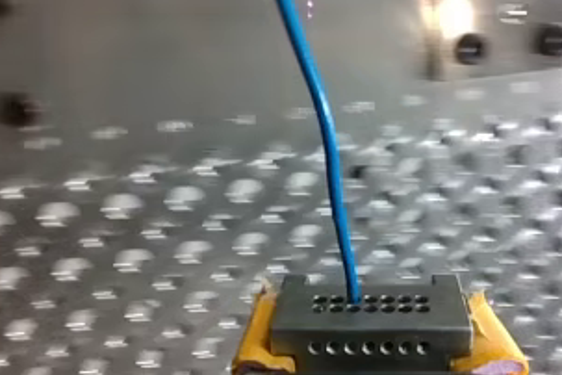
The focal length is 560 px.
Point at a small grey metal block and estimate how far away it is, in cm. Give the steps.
Pixel: (405, 331)
Edge pixels: (271, 323), (470, 323)
Size in the image = 470 - 271 = 199 px
Real size ~ 4.0 cm
Depth = focal length * real size / size in the image = 560 * 4.0 / 199 = 11.3 cm
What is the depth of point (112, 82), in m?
0.172
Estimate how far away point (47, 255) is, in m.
0.188
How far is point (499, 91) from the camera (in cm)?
19.7
